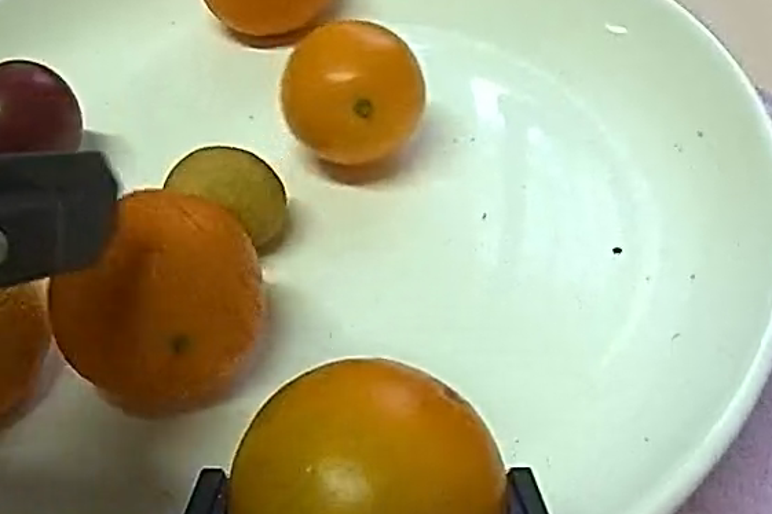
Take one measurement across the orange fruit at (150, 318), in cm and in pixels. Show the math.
Real size ≈ 4.4 cm
Endpoints: (94, 385), (236, 219)
Size in pixels = sqrt((236 - 94)^2 + (385 - 219)^2) = 218 px
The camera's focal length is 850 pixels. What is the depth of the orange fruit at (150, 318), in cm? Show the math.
Distance from the camera = focal length * real size / size in pixels = 850 * 4.4 / 218 = 17.2 cm
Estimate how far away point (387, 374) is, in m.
0.111
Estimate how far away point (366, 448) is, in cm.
10.1
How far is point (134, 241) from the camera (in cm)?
15.5
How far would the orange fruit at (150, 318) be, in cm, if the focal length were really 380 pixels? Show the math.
Distance from the camera = focal length * real size / size in pixels = 380 * 4.4 / 218 = 7.7 cm
